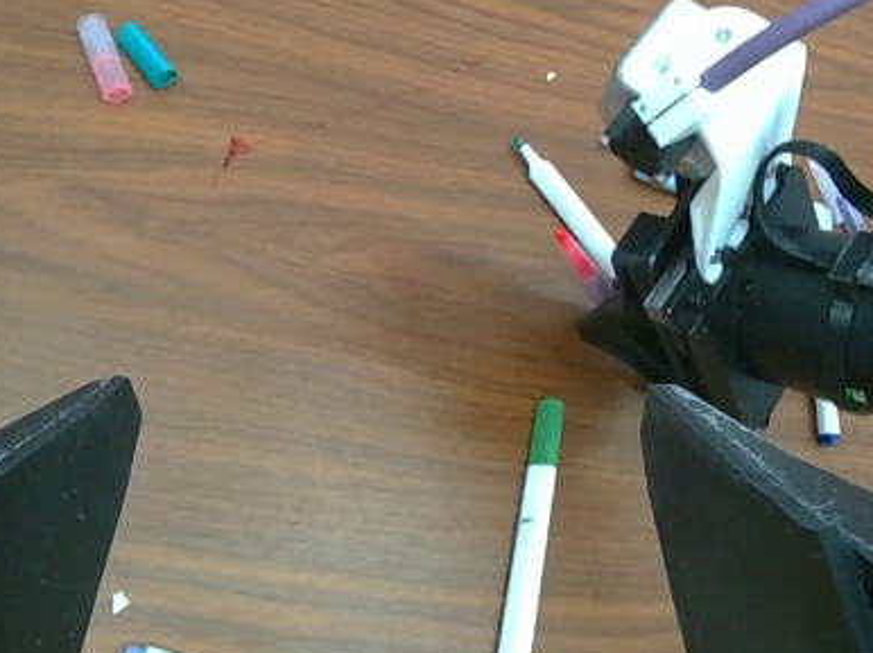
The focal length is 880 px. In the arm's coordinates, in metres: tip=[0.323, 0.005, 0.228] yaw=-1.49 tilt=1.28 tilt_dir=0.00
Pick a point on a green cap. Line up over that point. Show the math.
Green cap: pixel (548, 425)
Spot straight below the gripper: (243, 546)
Offset right in the picture ≈ 0.127 m
Offset up in the picture ≈ 0.055 m
Picture right, in the arm's axes = (cos(yaw), sin(yaw)) = (cos(-1.49), sin(-1.49)) = (0.081, -0.997)
Picture up, in the arm's axes = (-sin(yaw), cos(yaw)) = (0.997, 0.081)
Move = offset right · picture right + offset up · picture up = 0.127 · (0.081, -0.997) + 0.055 · (0.997, 0.081) = (0.065, -0.122) m
Goal = tip + move = (0.323, 0.005) + (0.065, -0.122) = (0.388, -0.117) m
Distance to move = √(0.065² + (-0.122)²) = 0.138 m
Lined up before the move (within 0.02 m)? 0.138 ≥ 0.02, so no
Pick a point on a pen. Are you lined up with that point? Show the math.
Pen: pixel (539, 493)
Spot straight below the gripper: (243, 546)
Offset right in the picture ≈ 0.120 m
Offset up in the picture ≈ 0.025 m
Picture right, in the arm's axes = (cos(yaw), sin(yaw)) = (cos(-1.49), sin(-1.49)) = (0.081, -0.997)
Picture up, in the arm's axes = (-sin(yaw), cos(yaw)) = (0.997, 0.081)
Move = offset right · picture right + offset up · picture up = 0.120 · (0.081, -0.997) + 0.025 · (0.997, 0.081) = (0.035, -0.118) m
Goal = tip + move = (0.323, 0.005) + (0.035, -0.118) = (0.358, -0.113) m
Distance to move = √(0.035² + (-0.118)²) = 0.123 m
Lined up (within 0.02 m)? 0.123 ≥ 0.02, so no
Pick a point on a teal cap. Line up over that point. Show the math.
Teal cap: pixel (145, 57)
Spot straight below the gripper: (243, 546)
Offset right in the picture ≈ -0.064 m
Offset up in the picture ≈ 0.204 m
Picture right, in the arm's axes = (cos(yaw), sin(yaw)) = (cos(-1.49), sin(-1.49)) = (0.081, -0.997)
Picture up, in the arm's axes = (-sin(yaw), cos(yaw)) = (0.997, 0.081)
Move = offset right · picture right + offset up · picture up = -0.064 · (0.081, -0.997) + 0.204 · (0.997, 0.081) = (0.198, 0.080) m
Goal = tip + move = (0.323, 0.005) + (0.198, 0.080) = (0.521, 0.085) m
Distance to move = √(0.198² + 0.080²) = 0.214 m
Lined up before the move (within 0.02 m)? 0.214 ≥ 0.02, so no
